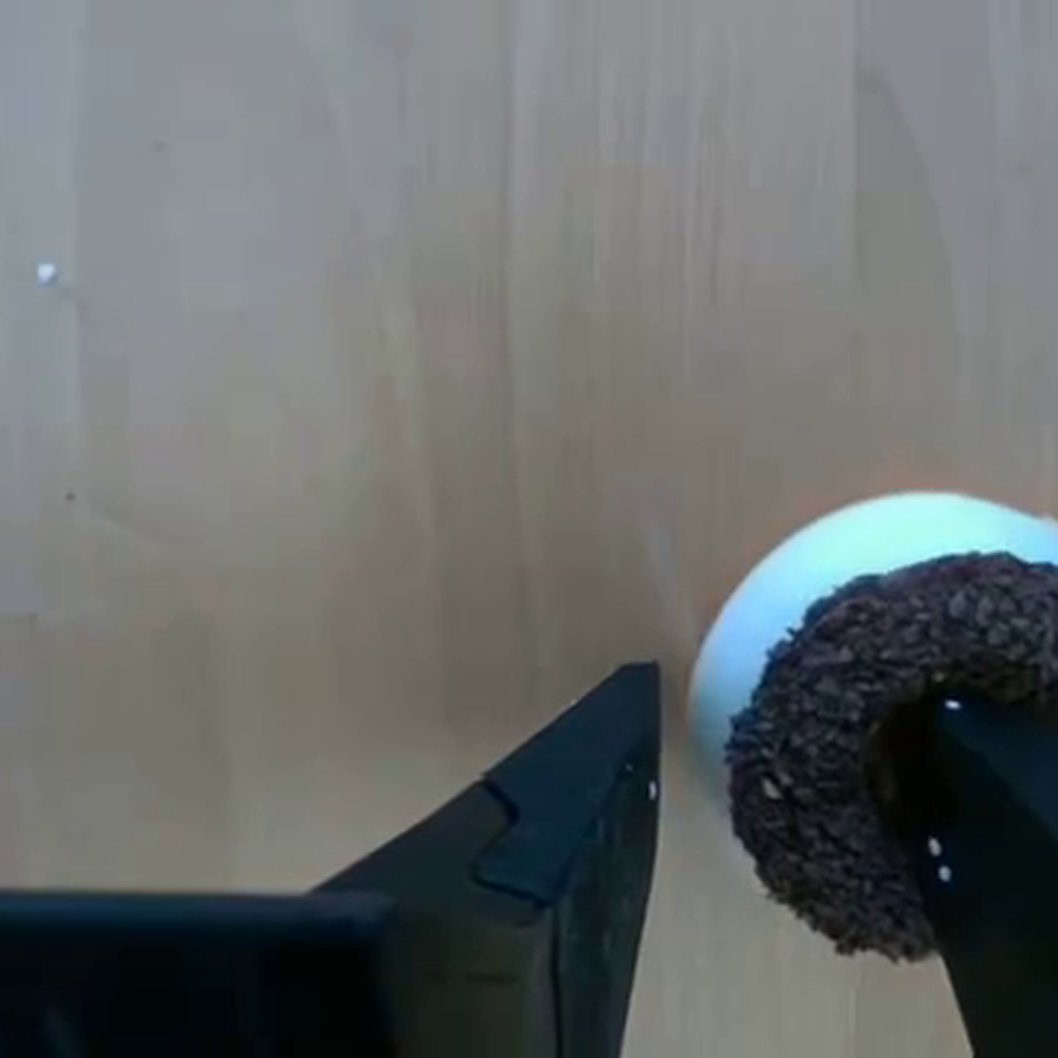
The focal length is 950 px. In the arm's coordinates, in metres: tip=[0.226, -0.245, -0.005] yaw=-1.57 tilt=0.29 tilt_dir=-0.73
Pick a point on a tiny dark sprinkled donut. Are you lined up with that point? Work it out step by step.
Tiny dark sprinkled donut: pixel (812, 736)
Where the gripper would land: (749, 704)
Gap right in the image ~ 0.001 m
Gap up in the image ~ 0.002 m
Image right, in the arm's axes = (cos(yaw), sin(yaw)) = (cos(-1.57), sin(-1.57)) = (0.001, -1.000)
Image up, in the arm's axes = (-sin(yaw), cos(yaw)) = (1.000, 0.001)
Move = gap right * image right + gap up * image up = 0.001 * (0.001, -1.000) + 0.002 * (1.000, 0.001) = (0.002, -0.001) m
New position = tip + move = (0.226, -0.245) + (0.002, -0.001) = (0.228, -0.246) m
Distance to move = sqrt(0.002**2 + (-0.001)**2) = 0.002 m
Lined up (within 0.02 m)? 0.002 < 0.02, so yes
